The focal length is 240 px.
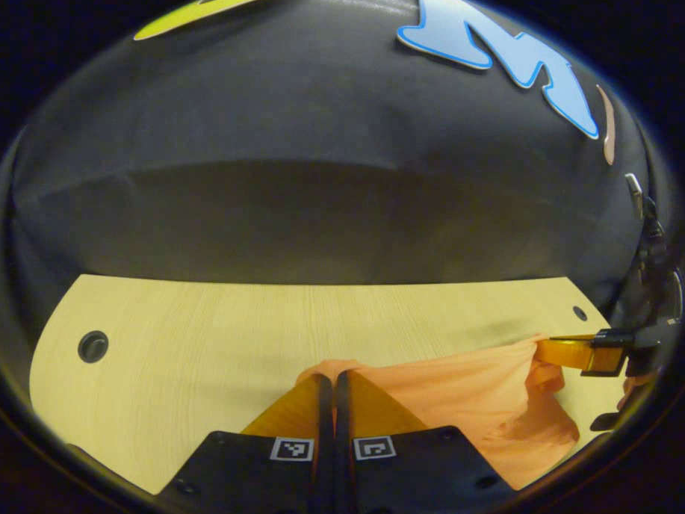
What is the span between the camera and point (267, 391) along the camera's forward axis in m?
0.20

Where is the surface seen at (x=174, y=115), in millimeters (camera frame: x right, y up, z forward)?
(-187, 187, 173)

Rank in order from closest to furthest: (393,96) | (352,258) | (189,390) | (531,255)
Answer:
(189,390), (393,96), (352,258), (531,255)

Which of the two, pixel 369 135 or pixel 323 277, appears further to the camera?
pixel 323 277

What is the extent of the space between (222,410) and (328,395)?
15.1 centimetres

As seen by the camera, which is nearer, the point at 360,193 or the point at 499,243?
the point at 360,193

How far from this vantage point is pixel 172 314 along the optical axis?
9.81 inches

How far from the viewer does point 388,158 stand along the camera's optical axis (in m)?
0.25

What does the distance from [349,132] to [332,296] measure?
0.802 ft

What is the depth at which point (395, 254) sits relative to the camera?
1.109ft

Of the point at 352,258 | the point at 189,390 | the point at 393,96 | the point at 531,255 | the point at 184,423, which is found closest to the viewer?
the point at 184,423

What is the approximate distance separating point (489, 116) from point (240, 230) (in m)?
0.36

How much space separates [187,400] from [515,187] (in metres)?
0.53

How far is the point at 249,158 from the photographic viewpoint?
0.746ft

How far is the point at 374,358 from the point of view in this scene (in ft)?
0.83

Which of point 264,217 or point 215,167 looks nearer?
point 215,167

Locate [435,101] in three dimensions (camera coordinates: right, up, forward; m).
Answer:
(0.113, 0.212, 0.212)

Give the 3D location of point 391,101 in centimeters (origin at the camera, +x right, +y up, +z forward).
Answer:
(5.8, 20.1, 21.3)

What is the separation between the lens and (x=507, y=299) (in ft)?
1.23

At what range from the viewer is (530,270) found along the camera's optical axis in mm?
423

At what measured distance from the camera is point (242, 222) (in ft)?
0.89

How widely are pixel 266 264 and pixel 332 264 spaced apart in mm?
91

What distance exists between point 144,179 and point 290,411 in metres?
0.31
